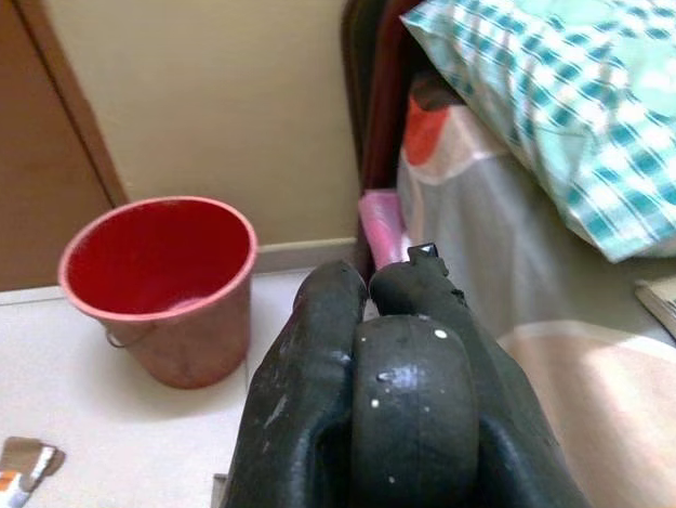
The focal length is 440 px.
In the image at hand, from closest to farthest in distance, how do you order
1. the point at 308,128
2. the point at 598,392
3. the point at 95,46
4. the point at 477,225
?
the point at 598,392
the point at 477,225
the point at 95,46
the point at 308,128

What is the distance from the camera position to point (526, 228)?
39.1 centimetres

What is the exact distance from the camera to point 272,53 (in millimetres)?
699

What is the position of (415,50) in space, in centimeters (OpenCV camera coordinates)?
(10.1, -26.5, 57.3)

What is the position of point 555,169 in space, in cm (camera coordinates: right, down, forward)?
(16.7, -6.5, 33.8)

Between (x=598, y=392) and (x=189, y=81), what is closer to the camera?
(x=598, y=392)

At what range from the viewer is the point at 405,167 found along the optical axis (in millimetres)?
645

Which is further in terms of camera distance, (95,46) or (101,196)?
(101,196)

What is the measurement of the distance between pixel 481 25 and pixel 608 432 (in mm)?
379

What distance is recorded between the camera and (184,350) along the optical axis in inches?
29.56

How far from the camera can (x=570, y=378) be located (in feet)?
1.094

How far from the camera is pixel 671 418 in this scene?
279 mm

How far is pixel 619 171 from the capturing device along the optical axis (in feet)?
0.966

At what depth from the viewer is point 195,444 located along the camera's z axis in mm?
793

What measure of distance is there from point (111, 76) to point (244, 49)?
214 mm

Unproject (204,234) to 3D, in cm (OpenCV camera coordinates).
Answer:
(-25.3, -3.8, 84.7)

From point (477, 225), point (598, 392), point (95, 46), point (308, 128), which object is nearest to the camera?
point (598, 392)

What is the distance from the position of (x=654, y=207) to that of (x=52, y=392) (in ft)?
3.197

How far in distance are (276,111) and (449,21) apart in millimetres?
376

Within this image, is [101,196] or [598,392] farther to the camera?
[101,196]

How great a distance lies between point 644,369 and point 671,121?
170mm

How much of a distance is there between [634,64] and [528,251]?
0.162 m

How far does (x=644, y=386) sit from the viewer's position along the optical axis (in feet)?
0.964
